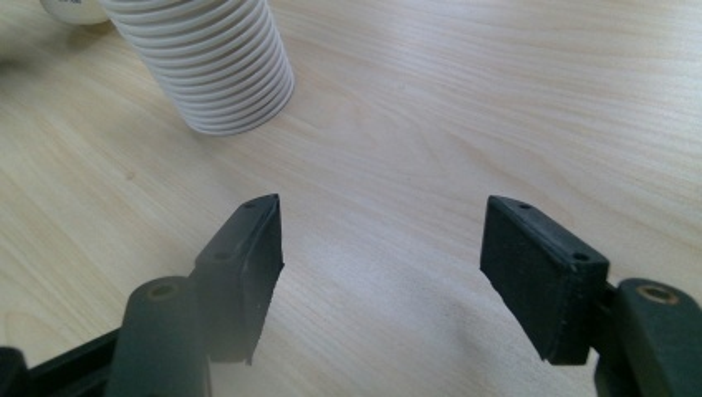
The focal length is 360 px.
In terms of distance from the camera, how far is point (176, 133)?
215mm

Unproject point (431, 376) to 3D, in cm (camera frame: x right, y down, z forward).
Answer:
(2.8, 6.2, 12.5)

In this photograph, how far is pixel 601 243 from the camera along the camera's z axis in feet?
0.46

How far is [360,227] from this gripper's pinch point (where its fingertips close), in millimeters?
49

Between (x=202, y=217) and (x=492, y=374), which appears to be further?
(x=202, y=217)

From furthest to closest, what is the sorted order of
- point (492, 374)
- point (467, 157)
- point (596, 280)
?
point (467, 157), point (492, 374), point (596, 280)

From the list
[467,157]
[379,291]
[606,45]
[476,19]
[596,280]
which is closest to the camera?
[596,280]

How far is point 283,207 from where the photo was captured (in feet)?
0.57

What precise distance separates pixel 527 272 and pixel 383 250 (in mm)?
77

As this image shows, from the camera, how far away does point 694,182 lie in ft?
0.49

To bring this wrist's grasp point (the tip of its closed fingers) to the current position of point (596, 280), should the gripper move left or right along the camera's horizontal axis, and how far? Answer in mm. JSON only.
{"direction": "right", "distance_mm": 38}

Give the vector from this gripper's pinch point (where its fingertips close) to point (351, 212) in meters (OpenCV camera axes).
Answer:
(-0.008, 0.000, 0.054)

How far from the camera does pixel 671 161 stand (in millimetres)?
155

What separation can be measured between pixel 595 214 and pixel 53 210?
0.878ft

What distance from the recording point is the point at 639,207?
14.6 cm

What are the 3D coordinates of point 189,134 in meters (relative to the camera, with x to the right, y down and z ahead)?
(-0.095, -0.037, 0.212)

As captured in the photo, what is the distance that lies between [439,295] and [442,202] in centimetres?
4.3

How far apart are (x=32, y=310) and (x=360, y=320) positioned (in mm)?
151

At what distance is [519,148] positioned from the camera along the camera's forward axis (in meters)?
0.17

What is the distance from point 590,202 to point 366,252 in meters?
0.10

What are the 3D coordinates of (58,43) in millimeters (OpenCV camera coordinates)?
(-245, -130, 301)

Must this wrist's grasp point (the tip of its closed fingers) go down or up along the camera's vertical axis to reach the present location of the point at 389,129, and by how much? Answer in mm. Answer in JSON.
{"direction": "up", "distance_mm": 43}

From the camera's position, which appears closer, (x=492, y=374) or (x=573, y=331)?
(x=573, y=331)

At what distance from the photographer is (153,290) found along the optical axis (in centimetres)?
6.7

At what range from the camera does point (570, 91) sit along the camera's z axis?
0.19 m

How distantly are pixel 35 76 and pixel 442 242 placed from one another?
1.076 ft

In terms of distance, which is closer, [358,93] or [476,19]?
[358,93]
